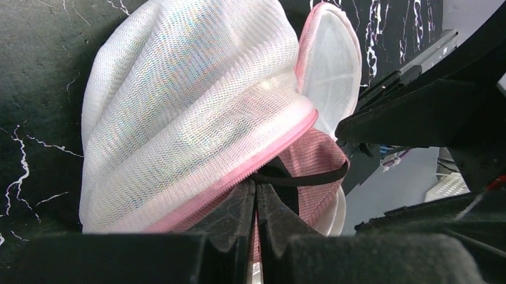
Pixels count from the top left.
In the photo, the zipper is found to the left of the gripper.
